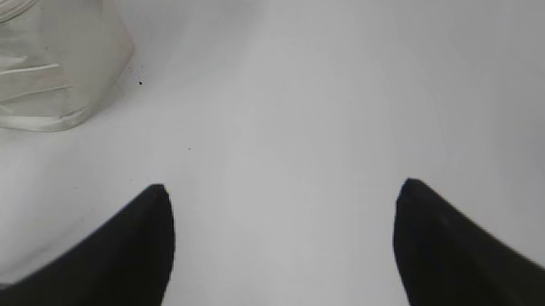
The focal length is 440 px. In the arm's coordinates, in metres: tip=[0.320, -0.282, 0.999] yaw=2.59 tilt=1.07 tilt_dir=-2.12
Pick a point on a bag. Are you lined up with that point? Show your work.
Bag: pixel (51, 42)
Where the gripper would land if it went straight down: below the picture
Offset right in the picture ≈ -0.175 m
Offset up in the picture ≈ 0.204 m
Picture right, in the arm's axes = (cos(yaw), sin(yaw)) = (cos(2.59), sin(2.59)) = (-0.852, 0.524)
Picture up, in the arm's axes = (-sin(yaw), cos(yaw)) = (-0.524, -0.852)
Move = offset right * picture right + offset up * picture up = -0.175 * (-0.852, 0.524) + 0.204 * (-0.524, -0.852) = (0.042, -0.266) m
Goal = tip + move = (0.320, -0.282) + (0.042, -0.266) = (0.362, -0.548) m
Length of the move = sqrt(0.042^2 + (-0.266)^2) = 0.269 m
Lined up (within 0.02 m)? 0.269 >= 0.02, so no
